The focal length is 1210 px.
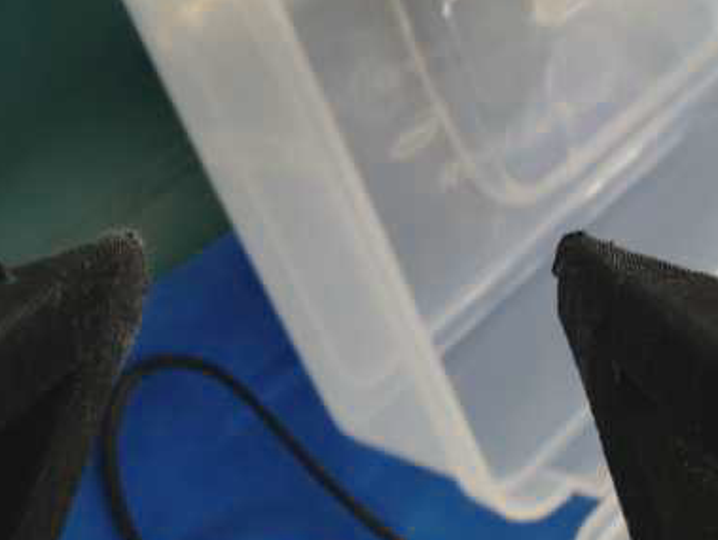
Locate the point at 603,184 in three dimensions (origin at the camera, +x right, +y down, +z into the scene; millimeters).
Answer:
(91, -32, 453)

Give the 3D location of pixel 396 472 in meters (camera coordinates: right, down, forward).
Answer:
(0.012, 0.066, 0.396)

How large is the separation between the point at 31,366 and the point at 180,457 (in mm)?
269

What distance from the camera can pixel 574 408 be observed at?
1.261 ft

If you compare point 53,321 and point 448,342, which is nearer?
point 53,321

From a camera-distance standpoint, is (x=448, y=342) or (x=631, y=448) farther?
(x=448, y=342)

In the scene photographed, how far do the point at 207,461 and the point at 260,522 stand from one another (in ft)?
0.086

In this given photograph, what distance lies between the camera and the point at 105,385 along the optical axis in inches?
6.02

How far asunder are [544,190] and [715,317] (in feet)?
1.060

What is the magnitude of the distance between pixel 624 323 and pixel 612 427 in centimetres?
1.5

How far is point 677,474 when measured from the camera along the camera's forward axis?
135 mm

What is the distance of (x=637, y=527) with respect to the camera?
135 mm

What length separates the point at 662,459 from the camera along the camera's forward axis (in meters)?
0.136

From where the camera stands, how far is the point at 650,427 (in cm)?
13.9

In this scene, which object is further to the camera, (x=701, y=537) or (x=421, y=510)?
(x=421, y=510)

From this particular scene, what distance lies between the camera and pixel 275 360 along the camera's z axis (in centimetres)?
41.3

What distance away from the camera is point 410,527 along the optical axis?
1.270 feet

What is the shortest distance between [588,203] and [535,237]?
0.088ft

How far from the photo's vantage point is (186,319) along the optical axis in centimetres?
41.8

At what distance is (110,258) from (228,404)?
10.06 inches

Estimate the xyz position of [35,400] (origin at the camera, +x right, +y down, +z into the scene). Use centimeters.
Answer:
(-3.6, 1.5, 13.5)
